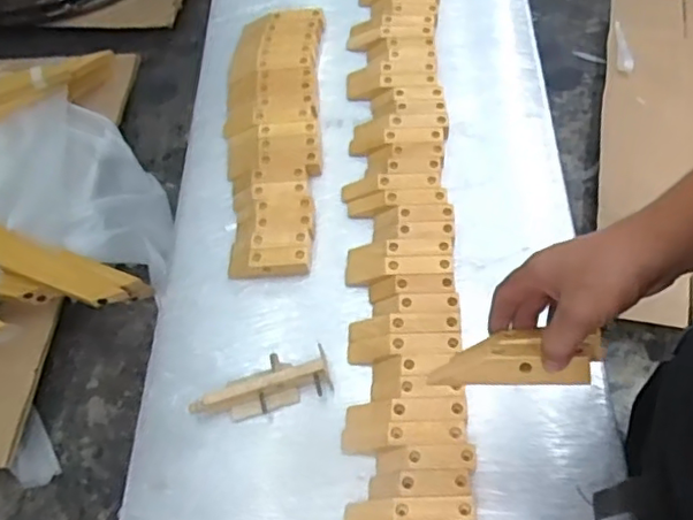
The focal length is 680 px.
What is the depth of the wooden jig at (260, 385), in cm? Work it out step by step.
Edge pixels: (190, 412), (328, 364)
Real size ≈ 15.7 cm
Size in the image = √((328 - 190)² + (412 - 364)²) = 146 px
Distance from the camera = focal length × real size / size in the image = 680 × 15.7 / 146 = 73.1 cm
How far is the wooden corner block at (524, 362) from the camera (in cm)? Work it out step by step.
Edge pixels: (428, 375), (591, 371)
Real size ≈ 13.2 cm
Size in the image = √((591 - 428)² + (375 - 371)²) = 163 px
Distance from the camera = focal length × real size / size in the image = 680 × 13.2 / 163 = 55.1 cm
